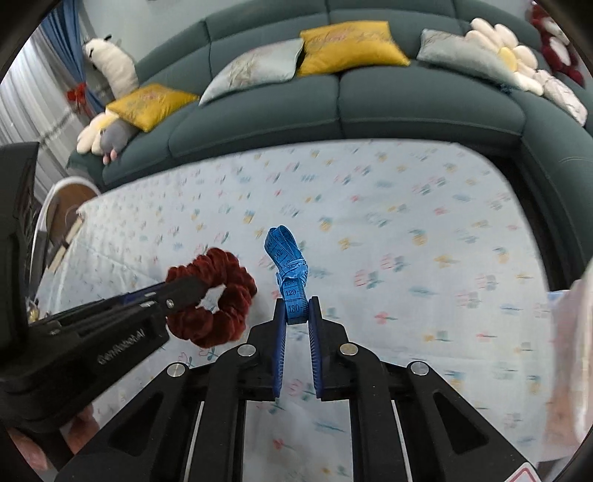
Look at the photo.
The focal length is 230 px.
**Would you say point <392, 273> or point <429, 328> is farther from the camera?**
Point <392, 273>

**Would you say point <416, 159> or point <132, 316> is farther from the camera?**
Point <416, 159>

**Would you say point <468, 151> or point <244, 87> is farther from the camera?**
Point <244, 87>

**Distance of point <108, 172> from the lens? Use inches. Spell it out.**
Thirty-six inches

